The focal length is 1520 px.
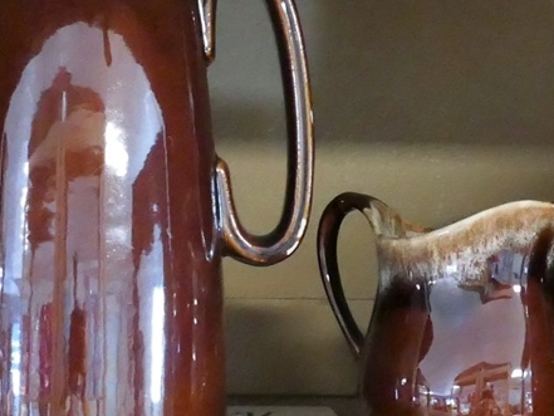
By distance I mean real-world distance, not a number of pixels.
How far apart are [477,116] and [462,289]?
250 millimetres

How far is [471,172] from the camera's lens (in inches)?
35.3

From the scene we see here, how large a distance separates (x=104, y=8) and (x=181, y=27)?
0.04 metres

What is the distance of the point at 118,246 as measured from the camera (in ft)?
1.99

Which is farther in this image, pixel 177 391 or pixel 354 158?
pixel 354 158

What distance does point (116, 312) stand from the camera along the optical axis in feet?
1.99

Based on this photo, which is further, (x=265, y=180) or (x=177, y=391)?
(x=265, y=180)

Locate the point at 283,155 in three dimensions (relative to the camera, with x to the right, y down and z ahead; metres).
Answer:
(0.00, -0.03, 0.88)

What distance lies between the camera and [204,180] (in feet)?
2.11

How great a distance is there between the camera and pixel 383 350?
69cm

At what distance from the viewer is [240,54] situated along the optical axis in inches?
34.3

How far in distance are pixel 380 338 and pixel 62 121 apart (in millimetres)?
182

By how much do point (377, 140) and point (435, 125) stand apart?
36mm

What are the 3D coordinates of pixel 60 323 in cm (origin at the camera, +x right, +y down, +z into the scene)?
(-9, 5, 60)

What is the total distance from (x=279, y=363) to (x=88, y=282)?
288 millimetres

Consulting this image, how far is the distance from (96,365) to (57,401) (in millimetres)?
21

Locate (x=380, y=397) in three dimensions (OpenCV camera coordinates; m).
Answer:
(0.04, 0.08, 0.68)

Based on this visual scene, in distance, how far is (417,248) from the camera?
68 centimetres

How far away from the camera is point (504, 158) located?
0.90 meters

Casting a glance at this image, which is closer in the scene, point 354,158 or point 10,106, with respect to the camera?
point 10,106

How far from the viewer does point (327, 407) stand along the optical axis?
841 millimetres
